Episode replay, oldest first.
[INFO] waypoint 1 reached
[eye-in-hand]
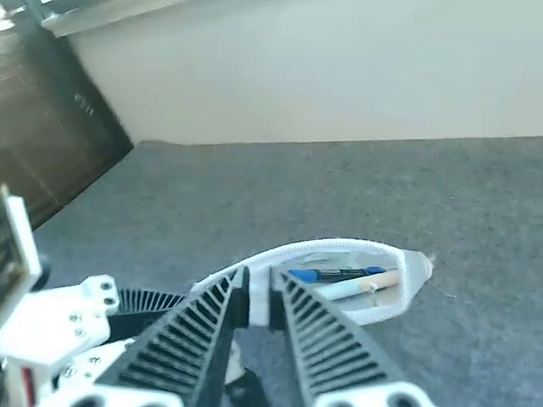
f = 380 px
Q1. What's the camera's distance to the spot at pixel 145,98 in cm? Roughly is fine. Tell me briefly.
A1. The depth is 80 cm.

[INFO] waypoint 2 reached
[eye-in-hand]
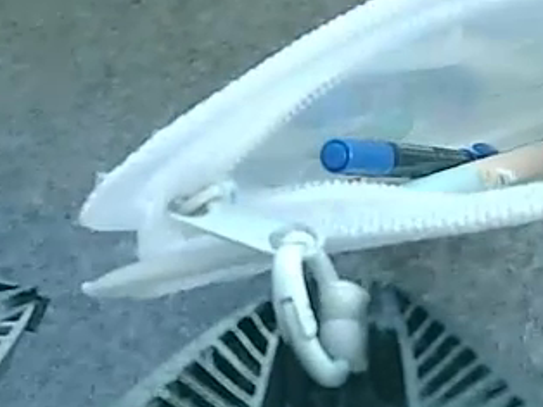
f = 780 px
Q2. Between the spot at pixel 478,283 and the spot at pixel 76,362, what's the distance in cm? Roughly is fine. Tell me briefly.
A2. Just about 16 cm.

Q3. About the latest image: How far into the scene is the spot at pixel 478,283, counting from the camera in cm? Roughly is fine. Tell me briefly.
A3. I'd estimate 29 cm.

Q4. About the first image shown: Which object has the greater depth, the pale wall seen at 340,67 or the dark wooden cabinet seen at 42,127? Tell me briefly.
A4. The dark wooden cabinet, it's more distant.

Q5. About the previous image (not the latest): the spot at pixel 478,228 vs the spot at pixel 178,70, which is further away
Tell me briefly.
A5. Probably the spot at pixel 178,70.

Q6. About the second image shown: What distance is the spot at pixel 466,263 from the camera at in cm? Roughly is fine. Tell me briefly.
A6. I'd estimate 30 cm.

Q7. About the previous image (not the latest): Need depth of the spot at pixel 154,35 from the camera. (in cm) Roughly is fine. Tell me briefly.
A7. It's about 68 cm away.

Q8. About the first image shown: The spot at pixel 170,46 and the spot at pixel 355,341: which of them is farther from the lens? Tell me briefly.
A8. I'd go with the spot at pixel 170,46.

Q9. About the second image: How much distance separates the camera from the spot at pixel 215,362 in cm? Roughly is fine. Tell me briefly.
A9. The depth is 11 cm.

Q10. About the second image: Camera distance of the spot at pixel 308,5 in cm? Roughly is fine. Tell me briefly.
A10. The camera is 43 cm from the spot at pixel 308,5.

